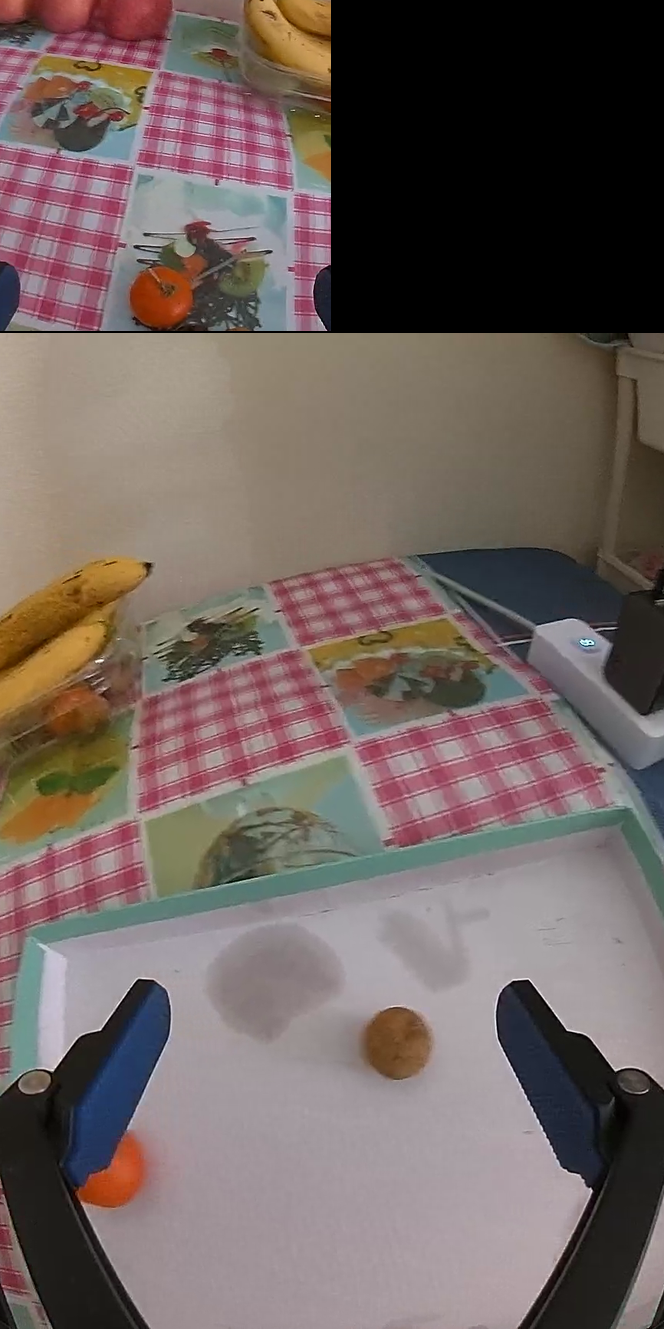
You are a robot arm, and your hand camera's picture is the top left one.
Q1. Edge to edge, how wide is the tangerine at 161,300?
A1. About 3.8 cm, judging by the image.

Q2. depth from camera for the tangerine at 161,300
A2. Close to 18.6 cm.

